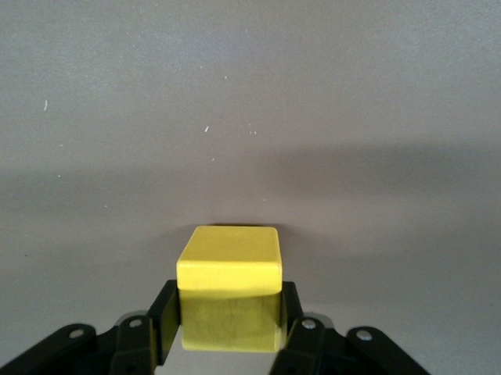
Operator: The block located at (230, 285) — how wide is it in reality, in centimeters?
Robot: 4.9 centimeters
